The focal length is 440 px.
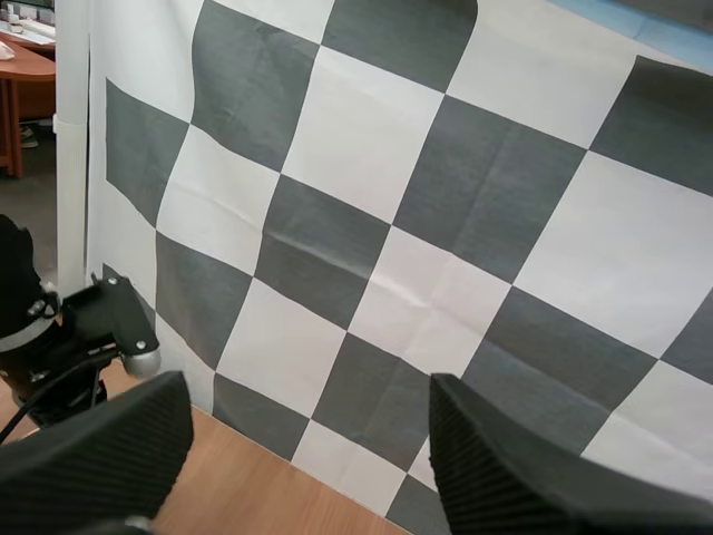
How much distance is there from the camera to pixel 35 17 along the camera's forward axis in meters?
2.190

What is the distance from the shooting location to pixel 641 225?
407mm

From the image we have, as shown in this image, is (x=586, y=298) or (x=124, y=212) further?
(x=124, y=212)

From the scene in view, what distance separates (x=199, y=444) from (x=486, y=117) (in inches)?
22.04

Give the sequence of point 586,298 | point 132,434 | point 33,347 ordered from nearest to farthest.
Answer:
point 132,434 < point 33,347 < point 586,298

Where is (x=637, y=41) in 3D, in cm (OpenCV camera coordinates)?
(23.5, -19.3, 36.2)

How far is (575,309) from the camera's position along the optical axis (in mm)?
449

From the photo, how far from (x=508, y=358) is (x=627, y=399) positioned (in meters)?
0.125

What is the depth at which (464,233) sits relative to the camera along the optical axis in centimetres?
47.0

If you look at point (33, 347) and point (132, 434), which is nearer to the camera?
point (132, 434)

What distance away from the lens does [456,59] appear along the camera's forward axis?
1.346 feet

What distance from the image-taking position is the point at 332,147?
19.10 inches

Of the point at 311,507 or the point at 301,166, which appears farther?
the point at 311,507

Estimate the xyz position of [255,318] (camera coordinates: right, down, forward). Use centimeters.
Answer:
(-14.5, 6.6, 60.7)

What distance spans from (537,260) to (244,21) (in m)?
0.406

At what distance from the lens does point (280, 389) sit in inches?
24.52

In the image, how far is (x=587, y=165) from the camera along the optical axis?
0.407 meters

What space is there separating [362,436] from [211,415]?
240 mm

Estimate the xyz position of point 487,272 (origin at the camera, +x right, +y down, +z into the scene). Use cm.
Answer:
(14.0, 0.2, 47.5)

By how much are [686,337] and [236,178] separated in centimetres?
52.2

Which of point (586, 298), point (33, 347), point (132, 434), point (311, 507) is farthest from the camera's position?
point (311, 507)

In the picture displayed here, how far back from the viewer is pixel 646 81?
37.1cm

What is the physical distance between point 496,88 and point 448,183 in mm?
99
